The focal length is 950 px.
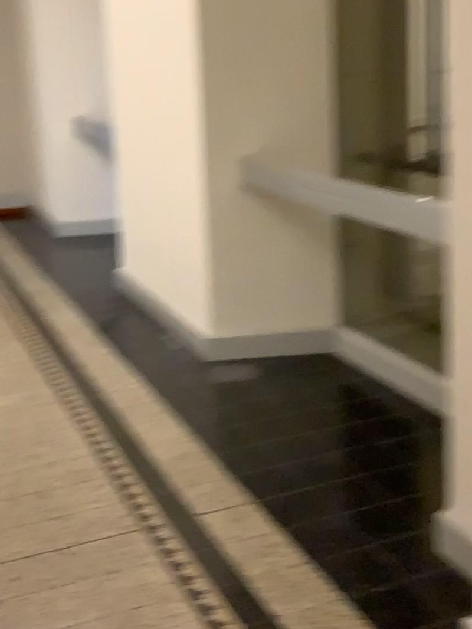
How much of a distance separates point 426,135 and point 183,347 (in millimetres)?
1555

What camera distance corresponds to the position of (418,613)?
2530 mm

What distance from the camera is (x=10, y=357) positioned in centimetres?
460

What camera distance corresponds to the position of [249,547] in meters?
2.87

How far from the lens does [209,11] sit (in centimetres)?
409

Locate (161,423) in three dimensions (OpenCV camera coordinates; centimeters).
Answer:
(-30, 43, 379)

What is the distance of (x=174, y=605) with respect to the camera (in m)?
2.61

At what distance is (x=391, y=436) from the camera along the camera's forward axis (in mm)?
3547

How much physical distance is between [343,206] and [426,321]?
4.14 ft

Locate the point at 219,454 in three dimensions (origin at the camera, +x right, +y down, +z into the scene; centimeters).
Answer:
(-6, 51, 350)

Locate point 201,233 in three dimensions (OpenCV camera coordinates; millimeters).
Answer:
(-162, -380, 4399)

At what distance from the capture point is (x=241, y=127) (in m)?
4.26

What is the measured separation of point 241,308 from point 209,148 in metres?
0.78

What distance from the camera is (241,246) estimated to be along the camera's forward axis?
4417mm

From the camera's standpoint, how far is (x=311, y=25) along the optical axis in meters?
4.16
